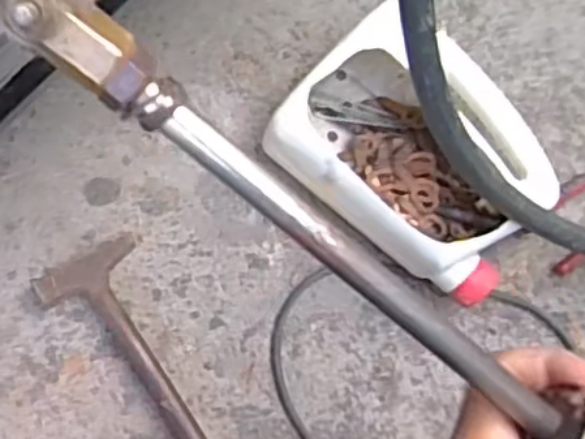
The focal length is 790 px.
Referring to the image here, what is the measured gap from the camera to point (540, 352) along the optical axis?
338 millimetres

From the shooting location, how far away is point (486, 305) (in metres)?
0.73

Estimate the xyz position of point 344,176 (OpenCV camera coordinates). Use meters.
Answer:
(0.040, -0.035, 0.647)

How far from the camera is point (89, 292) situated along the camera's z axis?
683mm

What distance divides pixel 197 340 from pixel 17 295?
0.17 metres

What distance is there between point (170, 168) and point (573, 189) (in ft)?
1.21

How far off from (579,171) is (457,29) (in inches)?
6.88

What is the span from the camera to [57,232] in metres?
0.71

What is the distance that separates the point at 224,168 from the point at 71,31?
6.9cm

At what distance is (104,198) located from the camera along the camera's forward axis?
2.359ft

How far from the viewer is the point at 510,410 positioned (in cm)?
32.4

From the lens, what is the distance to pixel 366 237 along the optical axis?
2.354 feet

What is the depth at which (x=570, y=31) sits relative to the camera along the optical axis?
2.580 ft

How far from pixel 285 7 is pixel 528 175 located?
276 millimetres

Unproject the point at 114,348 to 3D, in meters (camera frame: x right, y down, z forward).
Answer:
(-0.159, 0.114, 0.691)

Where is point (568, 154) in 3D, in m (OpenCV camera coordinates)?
(0.252, -0.061, 0.759)

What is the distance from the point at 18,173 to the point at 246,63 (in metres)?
0.24

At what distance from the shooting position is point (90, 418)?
680mm
